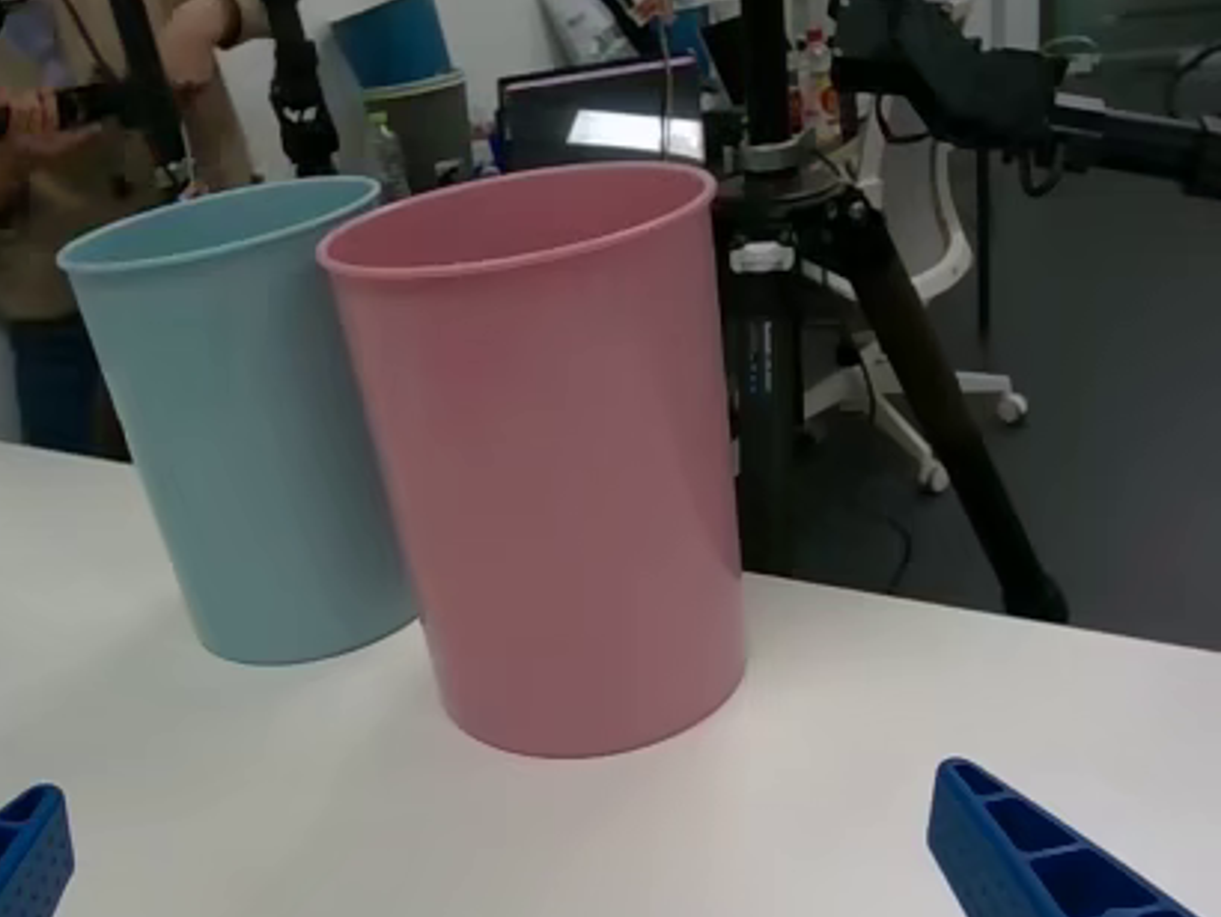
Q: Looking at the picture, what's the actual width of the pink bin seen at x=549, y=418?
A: 0.139 m
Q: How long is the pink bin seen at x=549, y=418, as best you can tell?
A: 0.266 m
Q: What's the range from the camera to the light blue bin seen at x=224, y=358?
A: 0.536 m
